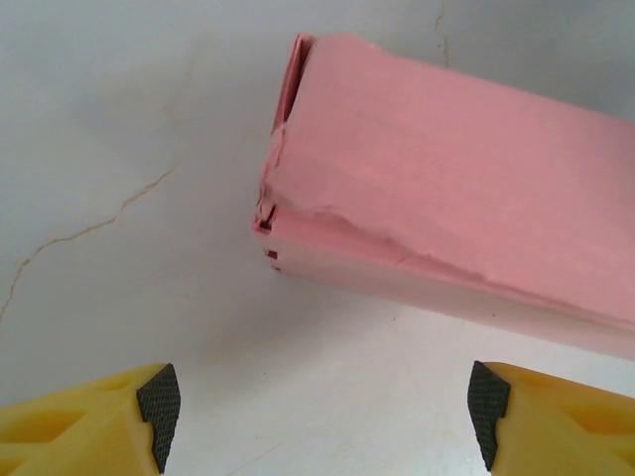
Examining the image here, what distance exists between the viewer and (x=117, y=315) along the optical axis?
157 millimetres

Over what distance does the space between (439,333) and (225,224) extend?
0.103 metres

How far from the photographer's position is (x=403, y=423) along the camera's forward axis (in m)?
0.158

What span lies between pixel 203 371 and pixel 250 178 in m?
0.083

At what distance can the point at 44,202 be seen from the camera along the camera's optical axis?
0.164 m

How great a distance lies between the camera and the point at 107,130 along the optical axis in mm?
172

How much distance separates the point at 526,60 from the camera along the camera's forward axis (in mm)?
197

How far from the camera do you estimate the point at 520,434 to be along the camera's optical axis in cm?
7.2

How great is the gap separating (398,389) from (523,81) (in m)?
0.161

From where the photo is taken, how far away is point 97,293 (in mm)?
158

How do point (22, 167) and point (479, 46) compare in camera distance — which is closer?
point (22, 167)

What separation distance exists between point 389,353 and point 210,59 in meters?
0.156

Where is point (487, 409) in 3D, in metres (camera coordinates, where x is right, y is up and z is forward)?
(0.037, -0.038, 0.085)

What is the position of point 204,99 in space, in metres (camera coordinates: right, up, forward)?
(-0.052, 0.063, 0.179)

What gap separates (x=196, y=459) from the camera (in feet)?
0.489

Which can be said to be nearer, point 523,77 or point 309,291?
point 309,291

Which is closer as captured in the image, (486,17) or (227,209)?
(227,209)
